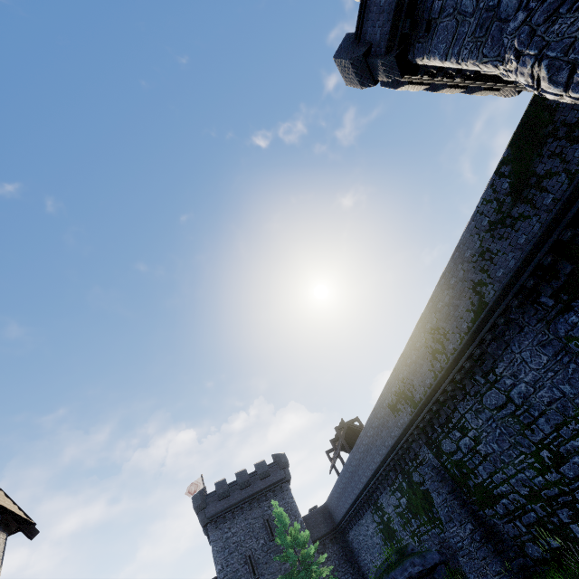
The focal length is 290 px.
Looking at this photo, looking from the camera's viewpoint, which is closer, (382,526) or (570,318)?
(570,318)

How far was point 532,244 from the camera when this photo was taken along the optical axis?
10242 millimetres

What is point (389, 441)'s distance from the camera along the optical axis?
20781 mm

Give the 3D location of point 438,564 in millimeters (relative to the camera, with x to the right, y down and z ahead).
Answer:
(8546, 15820, 16625)

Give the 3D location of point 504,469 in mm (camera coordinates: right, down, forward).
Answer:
(10182, 8510, 13719)

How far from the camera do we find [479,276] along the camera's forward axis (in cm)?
1224

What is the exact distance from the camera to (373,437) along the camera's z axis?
2266 cm

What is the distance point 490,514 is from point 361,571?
25.6 metres

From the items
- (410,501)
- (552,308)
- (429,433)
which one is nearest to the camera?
(552,308)

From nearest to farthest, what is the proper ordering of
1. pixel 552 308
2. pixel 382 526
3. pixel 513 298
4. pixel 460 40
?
pixel 460 40 → pixel 552 308 → pixel 513 298 → pixel 382 526

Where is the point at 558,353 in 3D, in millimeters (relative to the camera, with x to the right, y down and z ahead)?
(9972, 2363, 10727)

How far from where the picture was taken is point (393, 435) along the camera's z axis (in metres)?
20.2

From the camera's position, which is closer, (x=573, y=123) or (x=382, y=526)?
(x=573, y=123)

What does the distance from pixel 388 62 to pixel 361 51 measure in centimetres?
135

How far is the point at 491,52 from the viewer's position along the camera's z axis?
26.0ft

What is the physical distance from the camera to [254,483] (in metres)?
35.0

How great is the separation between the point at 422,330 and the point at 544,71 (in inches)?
462

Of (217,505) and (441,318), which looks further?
(217,505)

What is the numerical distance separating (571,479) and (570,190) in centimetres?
1096

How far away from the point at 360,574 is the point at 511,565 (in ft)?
83.2

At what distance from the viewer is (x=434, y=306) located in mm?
14664

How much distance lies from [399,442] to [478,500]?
17.0 ft

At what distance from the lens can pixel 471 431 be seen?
1491 centimetres
